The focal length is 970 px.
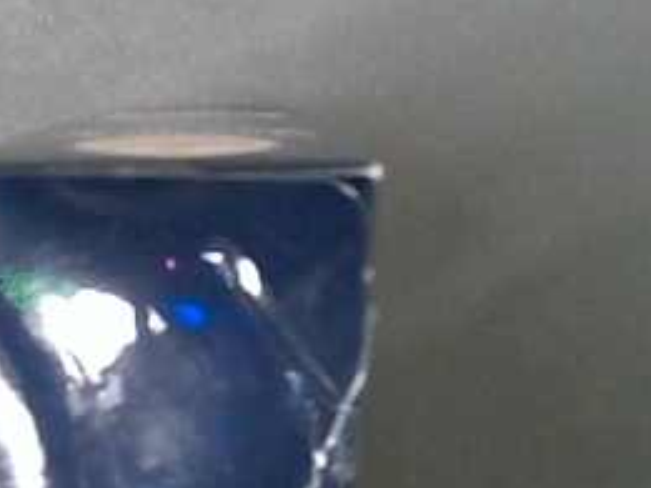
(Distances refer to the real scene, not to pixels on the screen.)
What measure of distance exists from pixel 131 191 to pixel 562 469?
13.5 centimetres

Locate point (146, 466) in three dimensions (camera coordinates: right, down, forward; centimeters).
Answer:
(-1.7, 2.2, 9.3)

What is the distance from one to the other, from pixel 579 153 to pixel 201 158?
102mm

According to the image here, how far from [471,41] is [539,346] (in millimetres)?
60

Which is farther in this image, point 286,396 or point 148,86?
point 148,86

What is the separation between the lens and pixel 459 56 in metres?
0.174

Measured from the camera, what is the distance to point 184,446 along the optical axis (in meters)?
0.093

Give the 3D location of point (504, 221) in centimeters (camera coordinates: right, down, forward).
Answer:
(3.3, -0.4, 18.2)

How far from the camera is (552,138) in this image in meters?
0.180

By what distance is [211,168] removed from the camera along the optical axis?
94mm

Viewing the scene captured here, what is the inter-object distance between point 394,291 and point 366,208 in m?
0.087

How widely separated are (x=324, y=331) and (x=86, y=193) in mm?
26

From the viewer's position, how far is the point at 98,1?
163mm

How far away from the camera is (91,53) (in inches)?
6.48

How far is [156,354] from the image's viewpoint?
91 millimetres

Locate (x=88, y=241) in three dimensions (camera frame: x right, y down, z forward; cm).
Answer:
(-2.2, 0.0, 9.1)

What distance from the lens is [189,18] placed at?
0.544 feet

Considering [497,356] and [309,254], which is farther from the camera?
[497,356]

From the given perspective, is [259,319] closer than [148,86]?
Yes

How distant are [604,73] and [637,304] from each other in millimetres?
45

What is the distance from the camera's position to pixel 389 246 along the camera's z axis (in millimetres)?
180
